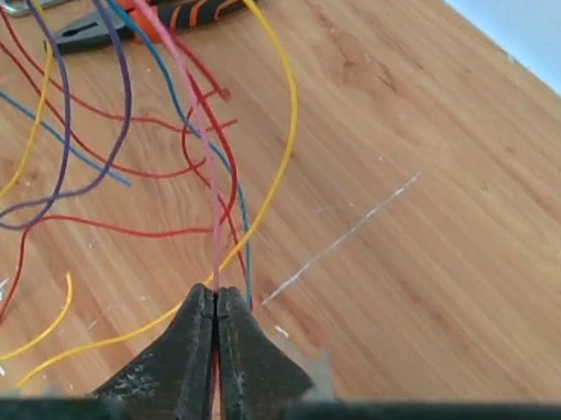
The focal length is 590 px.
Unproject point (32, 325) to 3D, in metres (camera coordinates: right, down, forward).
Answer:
(-0.132, 0.061, 0.301)

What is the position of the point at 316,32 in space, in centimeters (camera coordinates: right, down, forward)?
(2.9, -15.1, 51.1)

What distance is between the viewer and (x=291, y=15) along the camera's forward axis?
0.52 m

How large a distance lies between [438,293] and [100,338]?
0.684 ft

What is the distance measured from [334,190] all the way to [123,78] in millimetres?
168

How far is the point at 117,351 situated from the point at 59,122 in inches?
6.66

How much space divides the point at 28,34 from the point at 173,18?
0.11 meters

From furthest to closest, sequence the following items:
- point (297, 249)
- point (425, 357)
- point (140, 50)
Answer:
point (140, 50) > point (297, 249) > point (425, 357)

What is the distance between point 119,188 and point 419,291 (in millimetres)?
199

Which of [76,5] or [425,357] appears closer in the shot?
[425,357]

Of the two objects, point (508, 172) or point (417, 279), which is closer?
point (417, 279)

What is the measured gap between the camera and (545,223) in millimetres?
440

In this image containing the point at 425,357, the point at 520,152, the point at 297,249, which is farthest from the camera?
the point at 520,152

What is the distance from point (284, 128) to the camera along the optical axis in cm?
43.5

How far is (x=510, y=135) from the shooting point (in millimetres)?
490

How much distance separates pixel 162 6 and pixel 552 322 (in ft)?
1.16

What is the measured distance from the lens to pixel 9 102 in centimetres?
38.6

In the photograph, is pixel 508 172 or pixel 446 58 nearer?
pixel 508 172

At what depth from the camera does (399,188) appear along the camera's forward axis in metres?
0.42

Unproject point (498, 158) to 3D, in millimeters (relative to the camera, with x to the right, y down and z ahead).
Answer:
(165, -39, 470)

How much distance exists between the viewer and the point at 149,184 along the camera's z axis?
14.76 inches

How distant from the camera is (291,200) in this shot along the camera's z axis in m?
0.40

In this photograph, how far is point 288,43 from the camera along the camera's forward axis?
1.633ft
